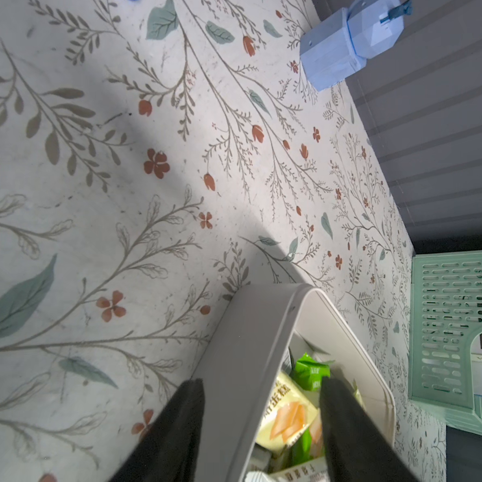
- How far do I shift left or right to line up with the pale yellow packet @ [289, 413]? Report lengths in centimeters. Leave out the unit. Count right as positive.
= 2.1
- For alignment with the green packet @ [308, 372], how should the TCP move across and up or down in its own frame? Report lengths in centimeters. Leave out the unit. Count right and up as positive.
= (4.1, -10.2)
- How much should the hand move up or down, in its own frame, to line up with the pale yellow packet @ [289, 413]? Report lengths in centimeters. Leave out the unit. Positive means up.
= -8.9
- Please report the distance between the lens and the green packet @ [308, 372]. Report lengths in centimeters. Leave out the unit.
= 22.0
